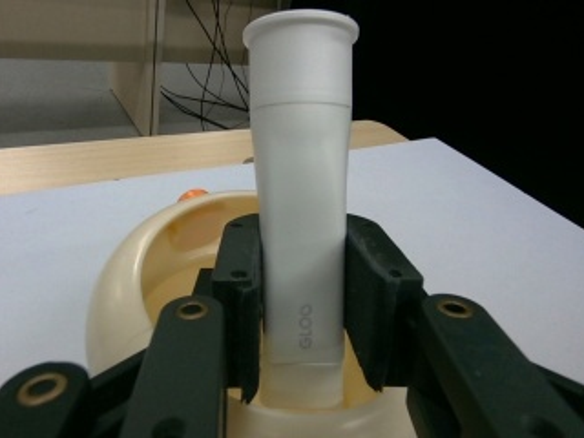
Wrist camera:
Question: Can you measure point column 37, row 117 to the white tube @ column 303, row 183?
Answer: 204.2 centimetres.

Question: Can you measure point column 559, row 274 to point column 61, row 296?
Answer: 37.1 centimetres.

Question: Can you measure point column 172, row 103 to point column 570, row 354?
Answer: 204.8 centimetres.

